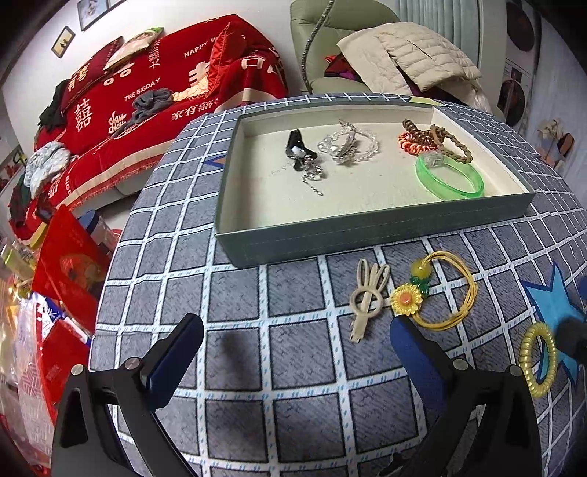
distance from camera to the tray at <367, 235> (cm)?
Estimated at 14 centimetres.
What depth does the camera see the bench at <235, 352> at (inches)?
Roughly 5 inches.
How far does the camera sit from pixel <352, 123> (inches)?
Roughly 11 inches from the viewpoint.
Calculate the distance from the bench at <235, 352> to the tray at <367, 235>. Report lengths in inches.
roughly 4 inches
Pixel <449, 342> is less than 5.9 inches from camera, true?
Yes
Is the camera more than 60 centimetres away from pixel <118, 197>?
Yes
